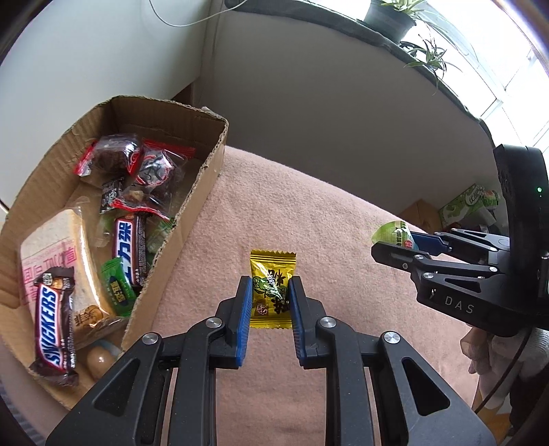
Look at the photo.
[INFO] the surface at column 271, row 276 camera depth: 123 millimeters.
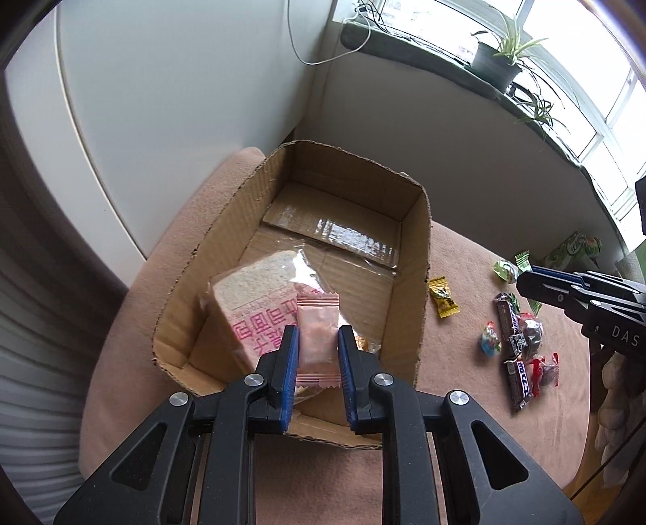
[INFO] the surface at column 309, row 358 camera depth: 114 millimeters.
